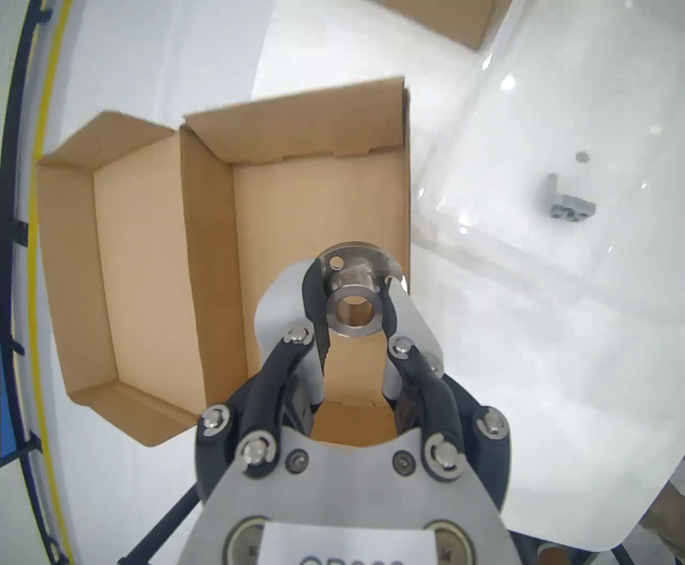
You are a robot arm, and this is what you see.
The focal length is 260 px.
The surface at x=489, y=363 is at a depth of 10in.
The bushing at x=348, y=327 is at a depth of 6in.
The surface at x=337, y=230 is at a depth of 11in.
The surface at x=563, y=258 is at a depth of 9in.
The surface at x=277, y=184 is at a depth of 11in.
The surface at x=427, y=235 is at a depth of 10in.
